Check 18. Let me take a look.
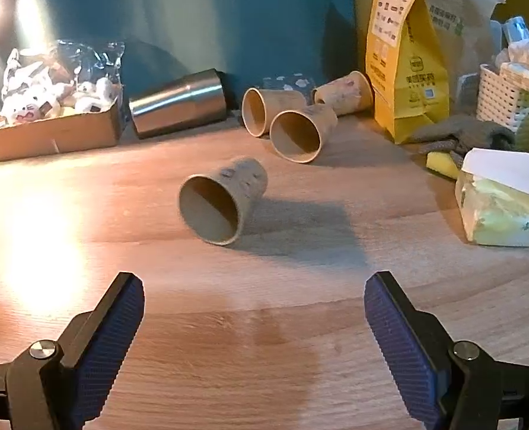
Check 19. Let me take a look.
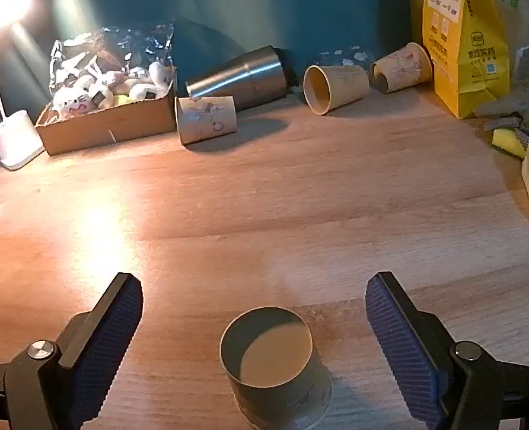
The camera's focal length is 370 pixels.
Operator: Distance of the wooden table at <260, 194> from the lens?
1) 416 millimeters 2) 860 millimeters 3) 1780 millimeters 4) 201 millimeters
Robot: 1)
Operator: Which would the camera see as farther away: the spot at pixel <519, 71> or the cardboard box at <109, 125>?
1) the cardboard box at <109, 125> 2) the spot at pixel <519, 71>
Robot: 1)
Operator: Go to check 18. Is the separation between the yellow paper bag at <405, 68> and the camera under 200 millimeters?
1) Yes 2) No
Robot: 2)
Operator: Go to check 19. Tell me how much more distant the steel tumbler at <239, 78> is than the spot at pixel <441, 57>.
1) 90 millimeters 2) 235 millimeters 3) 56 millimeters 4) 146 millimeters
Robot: 1)
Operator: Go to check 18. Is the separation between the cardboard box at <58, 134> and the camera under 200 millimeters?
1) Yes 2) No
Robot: 2)
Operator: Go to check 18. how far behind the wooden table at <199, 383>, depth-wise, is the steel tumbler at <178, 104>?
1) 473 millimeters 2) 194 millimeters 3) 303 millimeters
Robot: 3)
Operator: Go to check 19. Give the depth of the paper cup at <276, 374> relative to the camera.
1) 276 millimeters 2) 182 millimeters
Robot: 2)
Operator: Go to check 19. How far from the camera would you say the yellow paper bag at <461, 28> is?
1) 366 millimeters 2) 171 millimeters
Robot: 1)
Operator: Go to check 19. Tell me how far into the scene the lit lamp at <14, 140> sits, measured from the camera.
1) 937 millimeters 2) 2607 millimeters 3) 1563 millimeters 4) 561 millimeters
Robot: 4)
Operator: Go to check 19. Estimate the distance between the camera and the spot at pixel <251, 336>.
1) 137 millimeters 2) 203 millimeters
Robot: 2)
